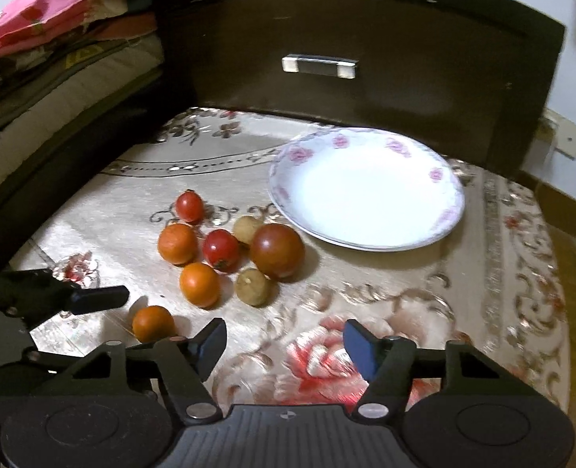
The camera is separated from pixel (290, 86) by 356mm.
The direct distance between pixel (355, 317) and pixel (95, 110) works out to 430mm.
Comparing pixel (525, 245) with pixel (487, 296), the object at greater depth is pixel (525, 245).
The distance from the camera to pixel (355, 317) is 196mm.
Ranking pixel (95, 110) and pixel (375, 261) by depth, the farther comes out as pixel (95, 110).
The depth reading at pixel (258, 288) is 200mm.
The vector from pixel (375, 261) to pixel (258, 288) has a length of 96mm.
